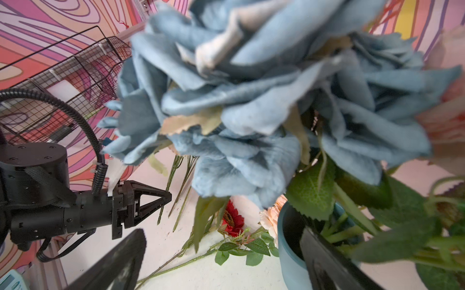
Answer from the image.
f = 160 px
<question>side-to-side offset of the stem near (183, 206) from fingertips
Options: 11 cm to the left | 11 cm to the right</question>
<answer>11 cm to the left</answer>
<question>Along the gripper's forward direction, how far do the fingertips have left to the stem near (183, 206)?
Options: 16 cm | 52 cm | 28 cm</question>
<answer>28 cm</answer>
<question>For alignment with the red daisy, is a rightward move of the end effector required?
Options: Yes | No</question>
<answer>Yes</answer>
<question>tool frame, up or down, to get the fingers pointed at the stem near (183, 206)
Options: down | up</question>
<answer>down</answer>
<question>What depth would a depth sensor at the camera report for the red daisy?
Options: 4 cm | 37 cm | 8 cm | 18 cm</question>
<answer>37 cm</answer>
